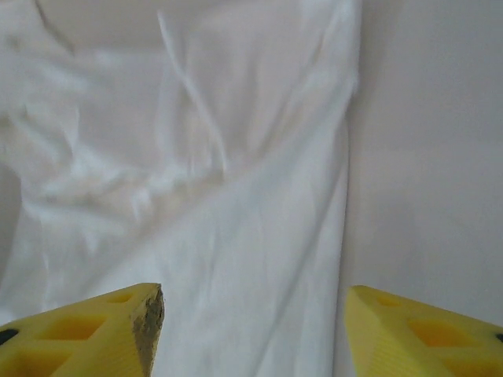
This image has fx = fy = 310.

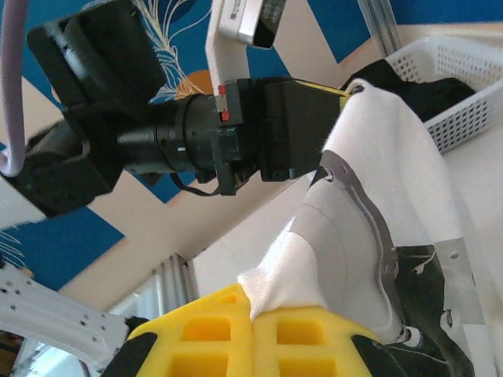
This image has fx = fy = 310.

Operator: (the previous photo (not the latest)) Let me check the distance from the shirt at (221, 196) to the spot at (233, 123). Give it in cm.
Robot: 6.0cm
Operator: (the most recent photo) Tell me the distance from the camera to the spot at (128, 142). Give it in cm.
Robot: 22.7cm
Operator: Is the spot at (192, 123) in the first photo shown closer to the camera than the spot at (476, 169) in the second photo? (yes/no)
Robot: yes
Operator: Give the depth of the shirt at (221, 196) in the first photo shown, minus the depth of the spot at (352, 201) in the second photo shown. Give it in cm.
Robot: 13.9cm
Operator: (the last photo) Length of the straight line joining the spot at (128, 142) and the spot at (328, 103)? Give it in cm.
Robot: 14.5cm
